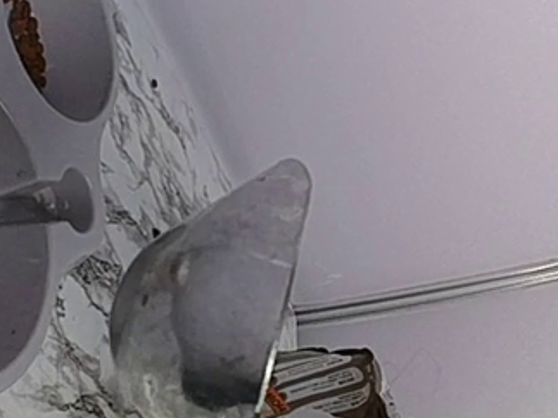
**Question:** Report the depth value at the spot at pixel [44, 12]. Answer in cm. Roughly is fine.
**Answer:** 34 centimeters.

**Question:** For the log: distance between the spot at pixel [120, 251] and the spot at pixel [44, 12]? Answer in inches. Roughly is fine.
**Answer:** 7 inches.

